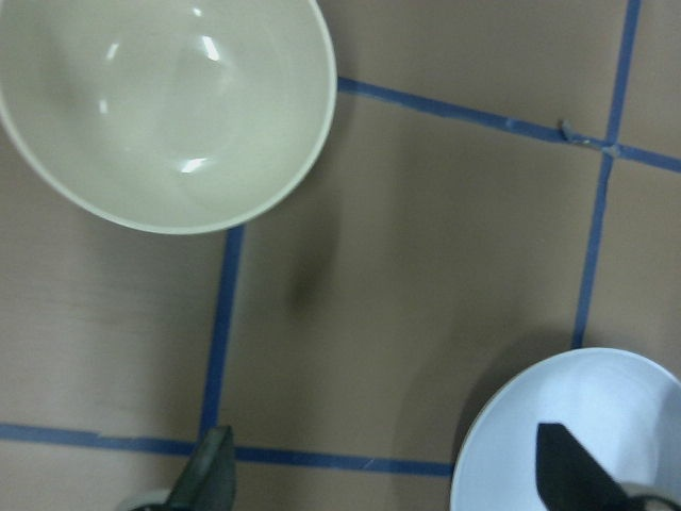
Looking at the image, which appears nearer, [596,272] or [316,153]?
[316,153]

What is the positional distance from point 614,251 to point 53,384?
1.233 feet

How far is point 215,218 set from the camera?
0.238m

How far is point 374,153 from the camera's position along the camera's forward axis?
31.5 cm

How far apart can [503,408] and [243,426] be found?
17.1 centimetres

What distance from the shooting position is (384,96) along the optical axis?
0.314 metres

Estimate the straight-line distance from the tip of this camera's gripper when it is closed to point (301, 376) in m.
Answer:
0.159

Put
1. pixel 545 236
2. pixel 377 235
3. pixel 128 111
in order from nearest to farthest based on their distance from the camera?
pixel 128 111
pixel 377 235
pixel 545 236

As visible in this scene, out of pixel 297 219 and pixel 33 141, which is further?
pixel 297 219

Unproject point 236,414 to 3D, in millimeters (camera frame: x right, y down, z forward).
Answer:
(-66, 98, 307)

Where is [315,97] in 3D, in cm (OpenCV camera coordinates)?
(-1.4, -8.2, 25.3)

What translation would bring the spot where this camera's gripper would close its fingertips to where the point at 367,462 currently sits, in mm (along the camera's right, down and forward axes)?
(4, 77, 164)

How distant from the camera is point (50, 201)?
28.0 centimetres

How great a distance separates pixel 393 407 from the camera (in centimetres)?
32.6

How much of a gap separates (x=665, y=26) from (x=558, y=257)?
7.32 inches

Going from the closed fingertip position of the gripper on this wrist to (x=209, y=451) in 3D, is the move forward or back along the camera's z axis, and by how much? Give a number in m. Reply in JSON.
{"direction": "back", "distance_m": 0.031}

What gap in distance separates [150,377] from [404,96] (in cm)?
23.5

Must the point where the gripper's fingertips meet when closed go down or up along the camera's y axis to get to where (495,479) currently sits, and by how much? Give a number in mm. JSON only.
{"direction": "down", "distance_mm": 95}

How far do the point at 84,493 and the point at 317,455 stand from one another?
0.140 m

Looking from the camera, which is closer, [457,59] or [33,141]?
[33,141]

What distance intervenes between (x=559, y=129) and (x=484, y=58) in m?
0.071

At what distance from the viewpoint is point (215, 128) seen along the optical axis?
28.6cm

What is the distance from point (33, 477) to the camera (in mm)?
287

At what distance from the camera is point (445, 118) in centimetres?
32.3

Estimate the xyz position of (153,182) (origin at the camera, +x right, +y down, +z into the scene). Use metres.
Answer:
(-0.104, -0.041, 0.271)

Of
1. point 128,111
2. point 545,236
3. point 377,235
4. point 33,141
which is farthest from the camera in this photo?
point 545,236

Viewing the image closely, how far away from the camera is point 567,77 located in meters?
0.339
